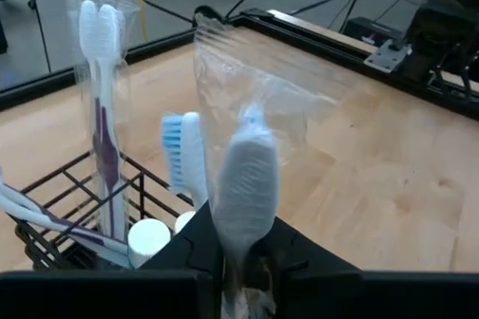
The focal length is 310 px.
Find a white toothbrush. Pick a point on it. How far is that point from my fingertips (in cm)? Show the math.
Where the fingertips would meet: at (226, 204), depth ≈ 11.0 cm
White toothbrush: at (245, 209), depth ≈ 7.4 cm
Forward = object depth − fingertip depth = 7.4 − 11.0 = -3.6 cm
Right of the fingertips ≈ 0.1 cm
Down from the fingertips ≈ -0.5 cm
Distance = √(forward² + right² + down²) = √((-3.6)² + 0.1² + (-0.5)²) = 3.6 cm
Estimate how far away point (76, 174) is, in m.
0.32
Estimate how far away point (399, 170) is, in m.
0.39
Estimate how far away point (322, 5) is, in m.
3.72
